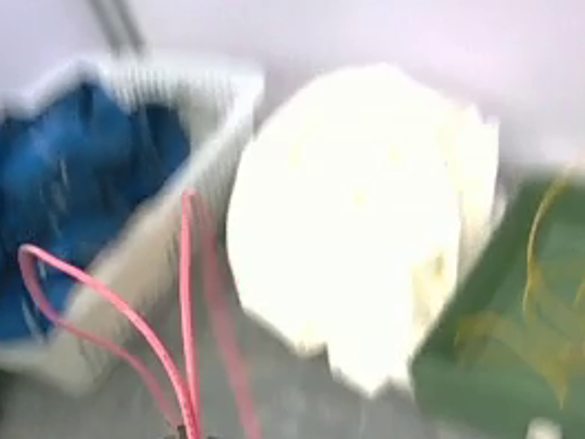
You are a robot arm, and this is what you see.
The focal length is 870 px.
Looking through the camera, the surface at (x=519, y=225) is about 66.3 cm away.
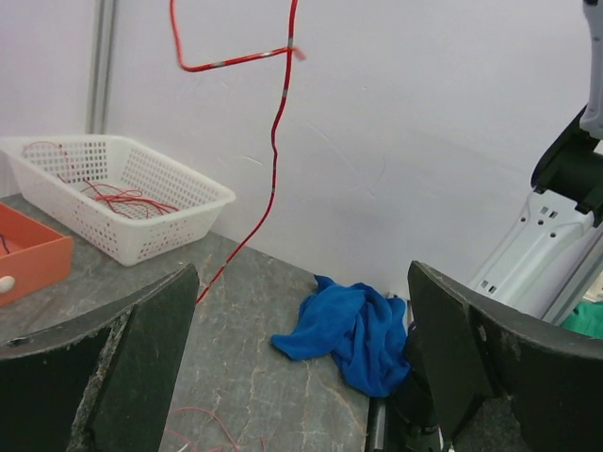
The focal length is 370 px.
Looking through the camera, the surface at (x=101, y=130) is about 81.2 cm away.
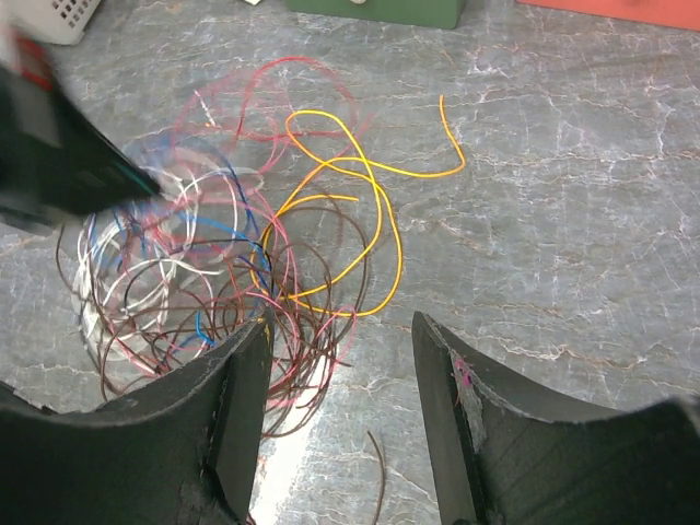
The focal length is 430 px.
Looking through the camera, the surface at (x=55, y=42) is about 51.1 cm away.
